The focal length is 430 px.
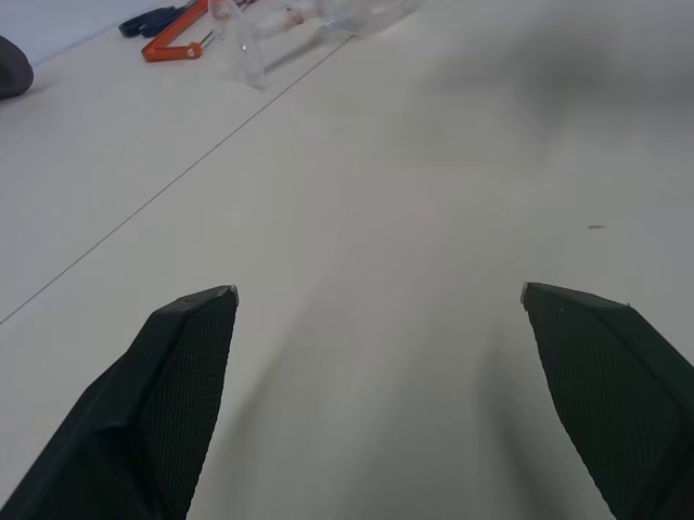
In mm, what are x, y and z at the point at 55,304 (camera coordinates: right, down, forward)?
(-135, 20, 196)

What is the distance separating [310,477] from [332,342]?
0.046 metres

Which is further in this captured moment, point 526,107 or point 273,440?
point 526,107

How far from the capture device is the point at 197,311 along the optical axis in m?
0.080

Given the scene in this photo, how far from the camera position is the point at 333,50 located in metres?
0.342

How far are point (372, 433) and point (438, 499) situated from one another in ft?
0.084

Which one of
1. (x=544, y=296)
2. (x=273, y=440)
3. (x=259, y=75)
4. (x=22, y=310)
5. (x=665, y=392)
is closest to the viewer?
(x=665, y=392)

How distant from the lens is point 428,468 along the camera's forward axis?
0.380 ft

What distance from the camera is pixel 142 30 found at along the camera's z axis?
0.479 m

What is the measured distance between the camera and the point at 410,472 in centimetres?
11.6

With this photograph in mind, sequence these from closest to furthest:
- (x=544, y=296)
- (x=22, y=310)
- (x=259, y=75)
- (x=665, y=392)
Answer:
(x=665, y=392) < (x=544, y=296) < (x=22, y=310) < (x=259, y=75)

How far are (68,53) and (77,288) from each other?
44.9 centimetres

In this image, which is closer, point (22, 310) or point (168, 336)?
point (168, 336)

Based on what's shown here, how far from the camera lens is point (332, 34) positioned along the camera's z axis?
36.6cm

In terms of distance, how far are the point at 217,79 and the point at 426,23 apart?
0.582 feet

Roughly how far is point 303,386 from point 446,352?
0.048 meters

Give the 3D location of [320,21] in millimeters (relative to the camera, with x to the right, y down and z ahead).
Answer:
(-25, -225, 394)

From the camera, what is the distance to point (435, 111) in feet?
0.813

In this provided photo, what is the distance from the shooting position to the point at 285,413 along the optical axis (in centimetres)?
13.7

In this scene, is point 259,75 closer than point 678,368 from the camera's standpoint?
No

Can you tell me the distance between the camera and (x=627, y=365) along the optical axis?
0.218 feet

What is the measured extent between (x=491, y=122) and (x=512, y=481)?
0.183 metres

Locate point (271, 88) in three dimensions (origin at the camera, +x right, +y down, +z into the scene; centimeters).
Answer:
(-5.5, -12.8, 31.3)
